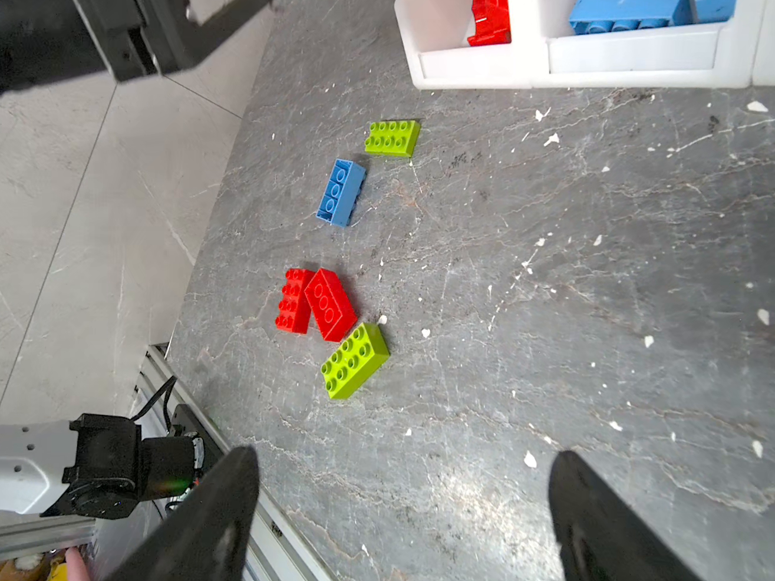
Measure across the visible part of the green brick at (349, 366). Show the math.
True size ≈ 6.7 cm
Endpoints: (326, 389), (381, 335)
Size in pixels = sqrt((381 - 326)^2 + (389 - 335)^2) = 77 px
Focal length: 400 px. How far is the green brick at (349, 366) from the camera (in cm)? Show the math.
Depth = focal length * true size / size in pixels = 400 * 6.7 / 77 = 34.8 cm
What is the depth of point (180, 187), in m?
0.74
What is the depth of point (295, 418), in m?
0.40
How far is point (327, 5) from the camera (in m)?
0.60
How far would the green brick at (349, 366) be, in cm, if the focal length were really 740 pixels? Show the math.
Depth = focal length * true size / size in pixels = 740 * 6.7 / 77 = 64.4 cm
